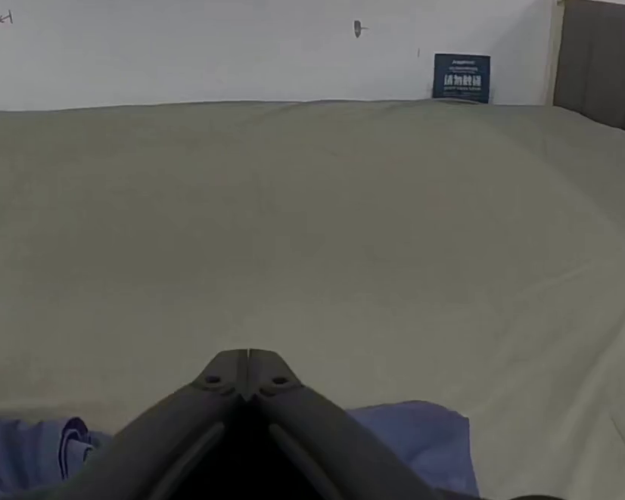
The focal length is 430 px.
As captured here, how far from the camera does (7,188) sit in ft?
1.771

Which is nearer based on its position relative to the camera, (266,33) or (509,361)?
(509,361)

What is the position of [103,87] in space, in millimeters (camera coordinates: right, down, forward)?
(-557, -422, 991)

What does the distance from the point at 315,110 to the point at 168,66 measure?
410 millimetres

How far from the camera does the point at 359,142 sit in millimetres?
750

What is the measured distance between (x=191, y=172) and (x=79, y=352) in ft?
1.207

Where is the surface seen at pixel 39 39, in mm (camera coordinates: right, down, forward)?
(-731, -544, 893)

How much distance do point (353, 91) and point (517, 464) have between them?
996 mm

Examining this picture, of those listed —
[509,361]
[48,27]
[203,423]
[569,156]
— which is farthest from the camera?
[48,27]

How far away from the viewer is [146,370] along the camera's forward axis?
12.28 inches

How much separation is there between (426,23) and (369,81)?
22.2 centimetres

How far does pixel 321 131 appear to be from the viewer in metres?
0.801

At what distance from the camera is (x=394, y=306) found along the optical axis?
0.393 meters

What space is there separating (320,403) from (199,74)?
1.074m

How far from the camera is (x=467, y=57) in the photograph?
3.470 ft

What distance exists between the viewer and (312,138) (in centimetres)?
76.4

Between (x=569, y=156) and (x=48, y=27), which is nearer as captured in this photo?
(x=569, y=156)

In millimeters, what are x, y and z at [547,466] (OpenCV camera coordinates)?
(165, 156, 255)

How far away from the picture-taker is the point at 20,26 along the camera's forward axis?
2.831 ft

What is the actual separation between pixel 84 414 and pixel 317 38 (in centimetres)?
99.2

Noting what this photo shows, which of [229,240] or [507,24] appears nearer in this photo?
[229,240]

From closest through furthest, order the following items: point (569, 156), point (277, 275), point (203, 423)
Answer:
point (203, 423), point (277, 275), point (569, 156)

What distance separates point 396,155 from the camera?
701 millimetres
